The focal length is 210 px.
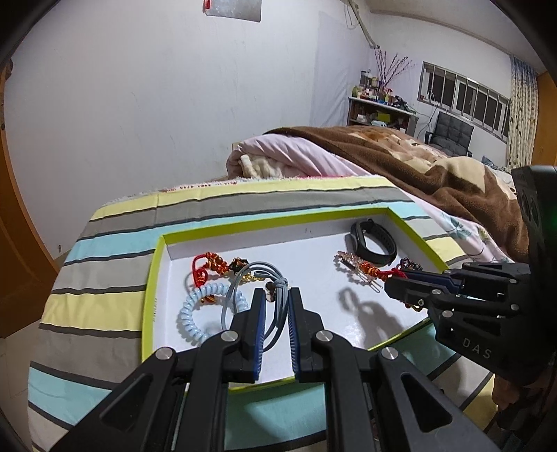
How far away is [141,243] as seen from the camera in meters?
0.226

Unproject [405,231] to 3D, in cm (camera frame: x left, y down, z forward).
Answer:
(-16.1, -1.0, 23.0)

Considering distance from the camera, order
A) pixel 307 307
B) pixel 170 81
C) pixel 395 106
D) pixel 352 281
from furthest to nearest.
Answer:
pixel 395 106, pixel 170 81, pixel 352 281, pixel 307 307

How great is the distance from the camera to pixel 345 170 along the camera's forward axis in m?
0.494

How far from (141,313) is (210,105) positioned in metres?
1.229

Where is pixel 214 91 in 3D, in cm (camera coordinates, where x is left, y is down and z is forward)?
(35.1, -84.6, 98.2)

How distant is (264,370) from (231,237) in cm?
13.4

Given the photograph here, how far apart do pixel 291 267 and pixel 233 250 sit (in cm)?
6.4

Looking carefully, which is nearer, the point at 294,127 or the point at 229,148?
the point at 294,127

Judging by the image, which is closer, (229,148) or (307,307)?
(307,307)

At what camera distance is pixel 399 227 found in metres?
0.239

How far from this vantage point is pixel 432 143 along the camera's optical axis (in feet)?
5.398

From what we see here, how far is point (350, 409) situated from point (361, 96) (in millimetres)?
2599

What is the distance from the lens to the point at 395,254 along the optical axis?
214 mm

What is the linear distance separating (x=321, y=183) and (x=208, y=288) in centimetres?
27.7

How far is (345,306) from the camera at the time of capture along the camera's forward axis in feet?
0.582

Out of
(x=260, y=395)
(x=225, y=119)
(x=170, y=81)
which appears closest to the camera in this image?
(x=260, y=395)

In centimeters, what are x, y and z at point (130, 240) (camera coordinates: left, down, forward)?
(18.6, 0.2, 23.0)

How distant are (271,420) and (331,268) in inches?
6.02

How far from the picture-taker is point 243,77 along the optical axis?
3.394ft

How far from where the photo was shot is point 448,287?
0.388 feet

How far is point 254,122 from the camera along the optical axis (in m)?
1.297

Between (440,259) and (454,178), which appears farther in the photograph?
(454,178)
